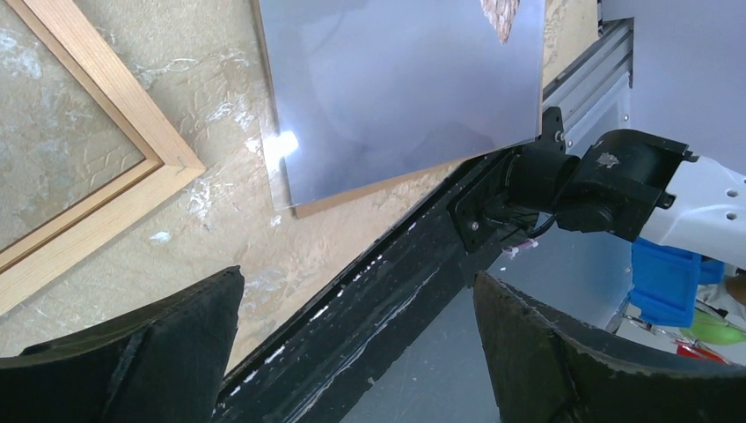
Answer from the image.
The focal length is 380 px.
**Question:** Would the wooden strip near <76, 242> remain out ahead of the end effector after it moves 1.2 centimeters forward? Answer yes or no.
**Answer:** Yes.

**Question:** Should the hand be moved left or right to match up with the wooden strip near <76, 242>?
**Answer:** Left, judging by the image.

